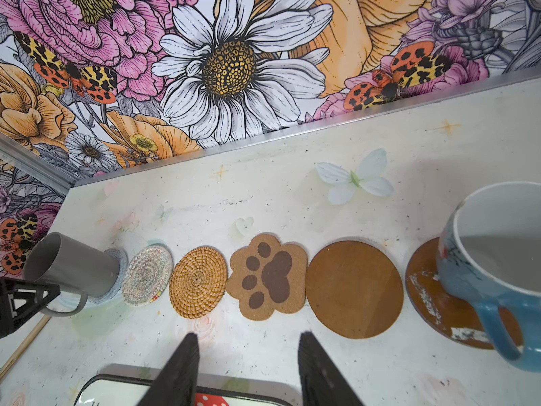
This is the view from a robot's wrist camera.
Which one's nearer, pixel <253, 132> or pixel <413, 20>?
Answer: pixel <413, 20>
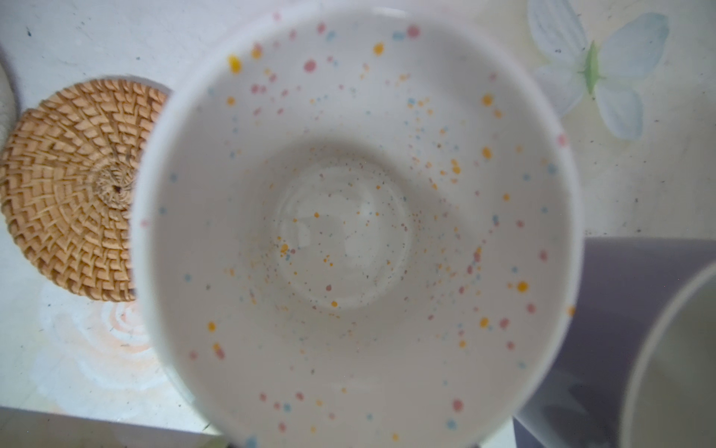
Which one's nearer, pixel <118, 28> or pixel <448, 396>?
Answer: pixel <448, 396>
